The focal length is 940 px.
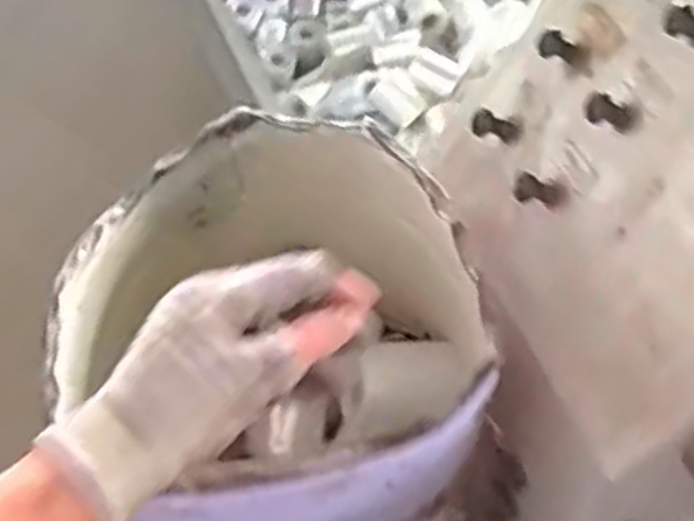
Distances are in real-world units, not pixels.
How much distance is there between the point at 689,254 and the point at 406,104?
3.140 feet

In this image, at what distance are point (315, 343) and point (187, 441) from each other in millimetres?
70

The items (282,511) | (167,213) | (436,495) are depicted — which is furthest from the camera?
(167,213)

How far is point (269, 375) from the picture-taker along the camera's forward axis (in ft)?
1.361

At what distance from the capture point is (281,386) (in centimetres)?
42.0

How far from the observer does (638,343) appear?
24.24 inches

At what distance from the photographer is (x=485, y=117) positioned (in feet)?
2.290

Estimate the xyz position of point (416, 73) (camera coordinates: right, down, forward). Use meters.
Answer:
(0.113, -0.306, 1.520)

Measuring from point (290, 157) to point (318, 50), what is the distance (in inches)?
38.32

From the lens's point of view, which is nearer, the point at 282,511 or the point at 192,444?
the point at 192,444

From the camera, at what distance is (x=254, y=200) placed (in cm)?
75.7

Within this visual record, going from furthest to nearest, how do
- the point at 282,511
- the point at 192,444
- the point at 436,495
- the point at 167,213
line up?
the point at 167,213, the point at 436,495, the point at 282,511, the point at 192,444

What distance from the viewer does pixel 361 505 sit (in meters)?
0.588

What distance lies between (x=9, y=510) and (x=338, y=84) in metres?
1.265

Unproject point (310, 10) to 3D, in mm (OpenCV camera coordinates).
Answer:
(-66, -465, 1751)

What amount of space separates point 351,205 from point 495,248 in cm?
15.0

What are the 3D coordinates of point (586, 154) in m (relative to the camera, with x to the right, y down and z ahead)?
(0.172, -0.077, 0.661)

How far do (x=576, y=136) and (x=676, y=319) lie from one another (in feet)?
0.509

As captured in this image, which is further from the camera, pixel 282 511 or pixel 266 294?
pixel 282 511

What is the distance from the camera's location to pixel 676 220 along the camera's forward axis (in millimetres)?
611

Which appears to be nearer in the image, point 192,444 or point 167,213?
point 192,444

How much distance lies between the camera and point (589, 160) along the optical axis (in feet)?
2.166

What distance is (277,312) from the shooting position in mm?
435
